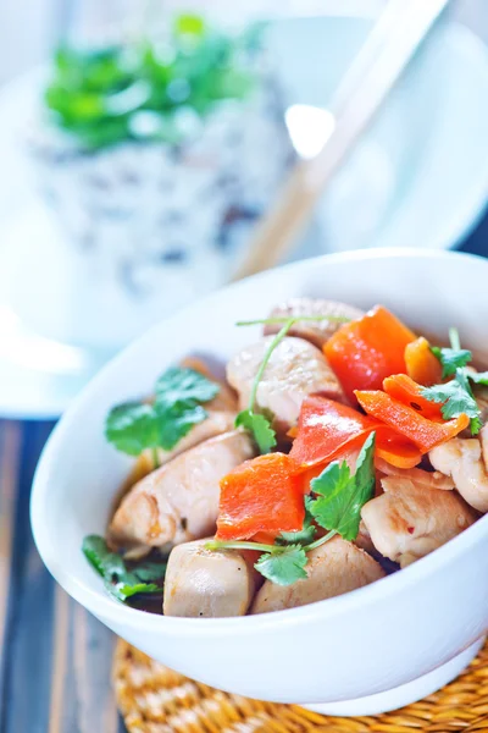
Prompt: Quick check: width of the red bell pepper slice at column 343, row 436?
Response: 0.8 in

Prompt: Would the chicken piece at column 179, row 495 make it through a 0.5 in-wide passage?
A: No
B: Yes
Response: A

Prompt: Estimate how far from the lens the red bell pepper slice at column 343, row 436 is.
A: 14.3 in
B: 40.1 in
C: 67.2 in
D: 24.0 in
Response: A

Prompt: From this vantage point, how far off is the chicken piece at column 179, row 495?
A: 15.6 in
B: 40.5 in
C: 9.7 in
D: 25.1 in
Response: A

